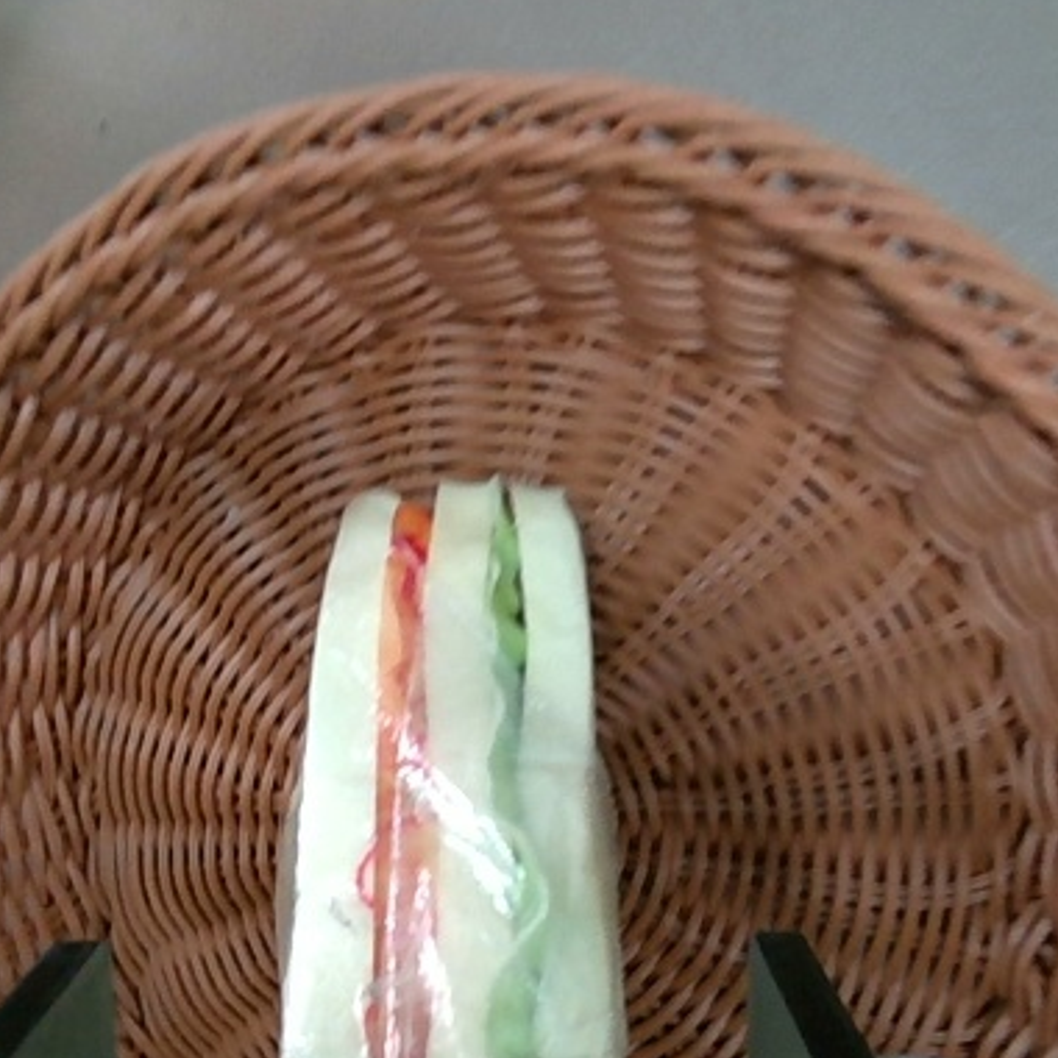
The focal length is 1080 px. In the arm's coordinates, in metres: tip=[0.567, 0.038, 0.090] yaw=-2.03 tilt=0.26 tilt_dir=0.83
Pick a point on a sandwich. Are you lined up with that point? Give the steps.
Sandwich: pixel (441, 878)
Going straight down, the gripper lands at: (430, 893)
Gap right in the picture ≈ 0.001 m
Gap up in the picture ≈ 0.000 m
Picture right, in the arm's axes = (cos(yaw), sin(yaw)) = (cos(-2.03), sin(-2.03)) = (-0.443, -0.896)
Picture up, in the arm's axes = (-sin(yaw), cos(yaw)) = (0.896, -0.443)
Move = gap right × picture right + gap up × picture up = 0.001 × (-0.443, -0.896) + 0.000 × (0.896, -0.443) = (0.000, -0.001) m
New position = tip + move = (0.567, 0.038) + (0.000, -0.001) = (0.567, 0.037) m
Distance to move = √(0.000² + (-0.001)²) = 0.001 m
Lined up (within 0.02 m)? 0.001 < 0.02, so yes
